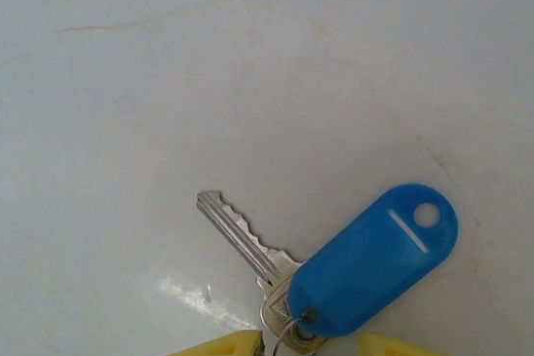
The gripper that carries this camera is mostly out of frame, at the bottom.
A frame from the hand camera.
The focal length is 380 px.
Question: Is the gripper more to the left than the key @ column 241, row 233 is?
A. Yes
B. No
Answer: B

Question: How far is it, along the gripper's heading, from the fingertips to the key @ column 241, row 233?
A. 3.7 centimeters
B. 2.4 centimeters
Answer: B

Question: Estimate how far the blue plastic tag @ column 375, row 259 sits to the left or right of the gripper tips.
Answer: 1.6 centimeters right

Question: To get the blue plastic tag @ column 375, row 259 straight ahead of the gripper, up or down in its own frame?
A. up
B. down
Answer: A

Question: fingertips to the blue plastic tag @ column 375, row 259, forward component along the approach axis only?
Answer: 1.0 centimeters

